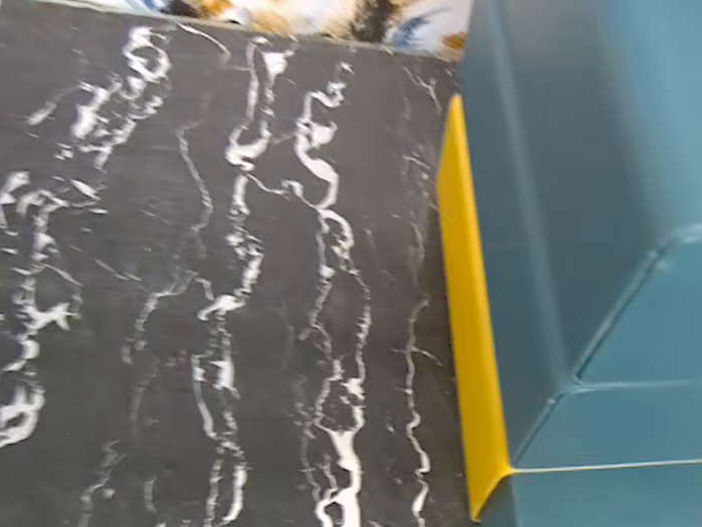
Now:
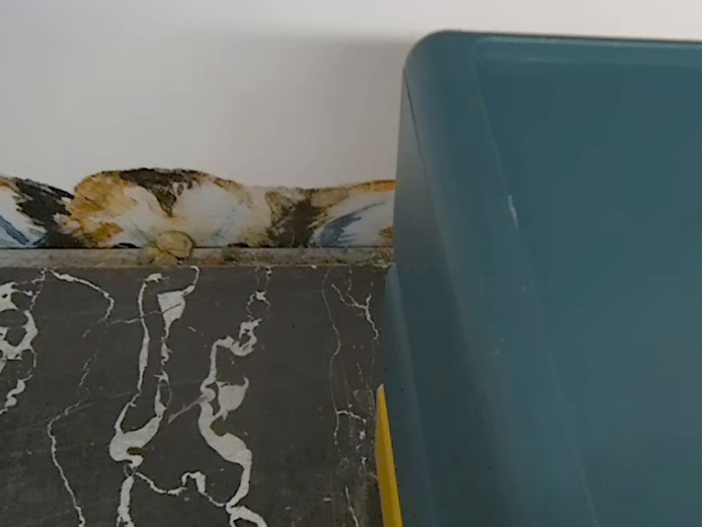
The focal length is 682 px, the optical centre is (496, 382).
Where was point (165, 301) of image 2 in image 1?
[270, 59]
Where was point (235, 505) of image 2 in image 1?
[324, 208]
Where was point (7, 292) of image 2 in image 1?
[145, 33]
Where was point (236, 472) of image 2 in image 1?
[325, 186]
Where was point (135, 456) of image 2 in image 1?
[247, 163]
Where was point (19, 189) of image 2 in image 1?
out of view
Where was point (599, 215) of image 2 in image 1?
out of view
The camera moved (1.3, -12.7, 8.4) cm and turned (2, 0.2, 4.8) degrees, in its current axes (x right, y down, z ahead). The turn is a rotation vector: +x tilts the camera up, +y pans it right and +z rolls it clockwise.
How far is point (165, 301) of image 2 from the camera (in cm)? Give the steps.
Match in image 1: (270, 59)
Lens distortion: small, but non-square pixels can throw off triangulation
Depth ≈ 35.6 cm
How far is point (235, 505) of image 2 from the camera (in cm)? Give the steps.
Match in image 1: (324, 208)
Lens distortion: small, but non-square pixels can throw off triangulation
Depth ≈ 31.6 cm
